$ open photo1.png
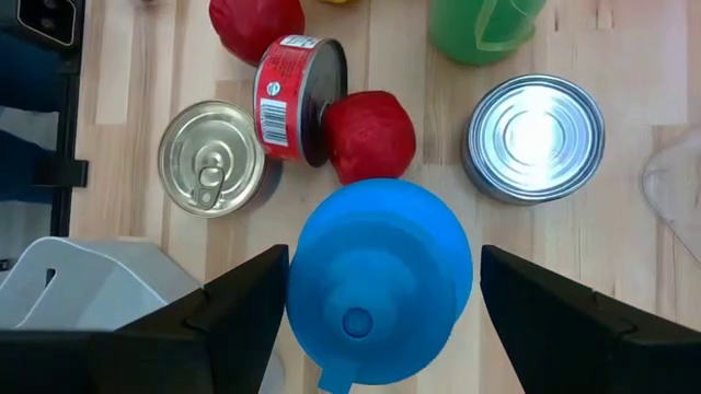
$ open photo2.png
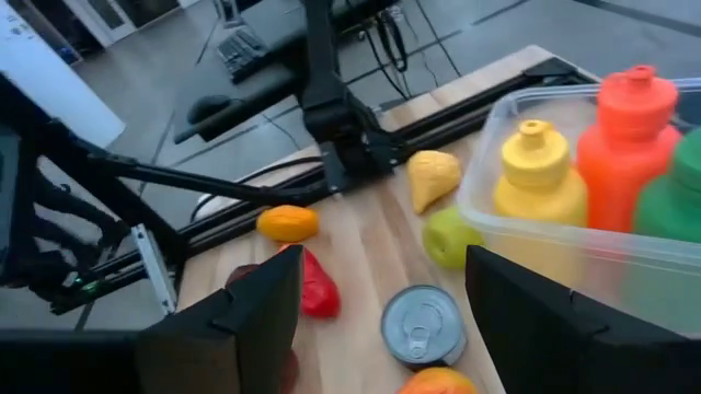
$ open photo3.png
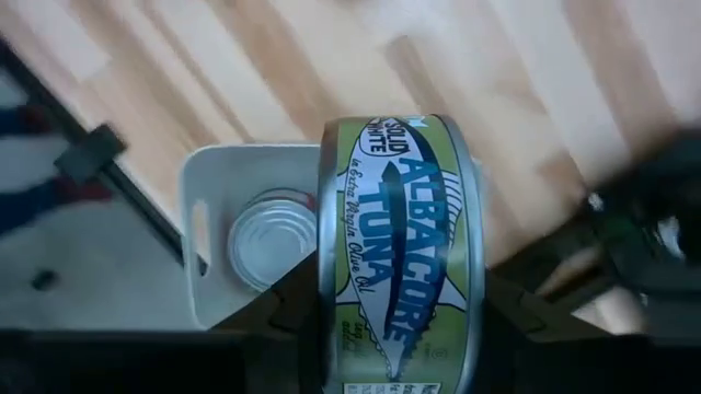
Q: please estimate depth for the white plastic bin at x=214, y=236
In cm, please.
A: 29.7 centimeters.
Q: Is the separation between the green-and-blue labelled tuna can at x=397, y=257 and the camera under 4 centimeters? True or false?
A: False.
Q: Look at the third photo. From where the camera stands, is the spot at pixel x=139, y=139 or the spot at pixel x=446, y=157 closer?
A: The spot at pixel x=446, y=157.
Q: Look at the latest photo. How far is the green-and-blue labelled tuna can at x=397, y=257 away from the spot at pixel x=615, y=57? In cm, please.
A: 31.7 centimeters.
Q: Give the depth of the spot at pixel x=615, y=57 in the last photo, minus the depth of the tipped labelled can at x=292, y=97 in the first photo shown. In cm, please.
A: 7.9 centimeters.
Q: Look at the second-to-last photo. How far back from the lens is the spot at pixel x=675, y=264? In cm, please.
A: 21.8 centimeters.
